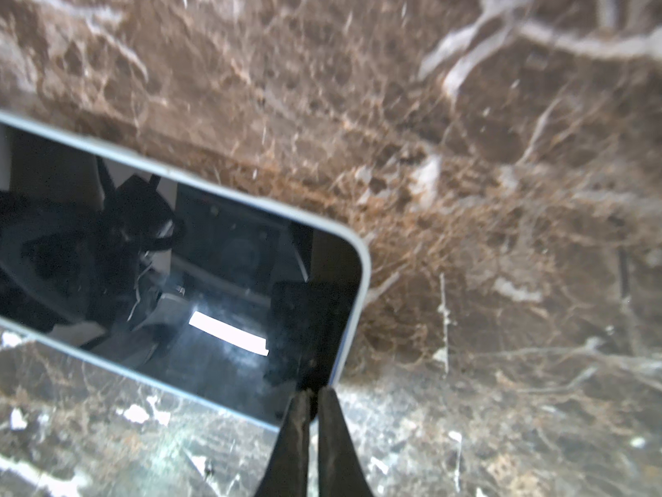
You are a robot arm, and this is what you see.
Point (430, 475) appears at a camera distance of 4 inches.
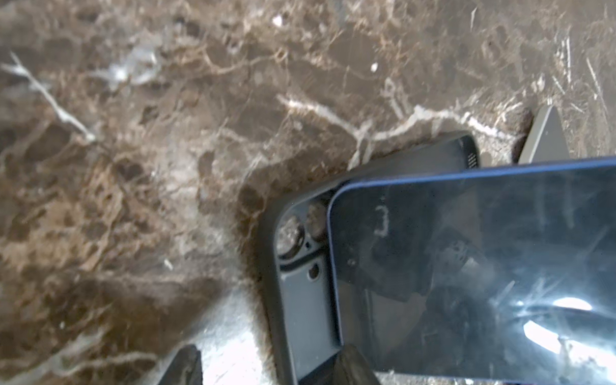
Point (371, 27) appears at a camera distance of 6 inches.
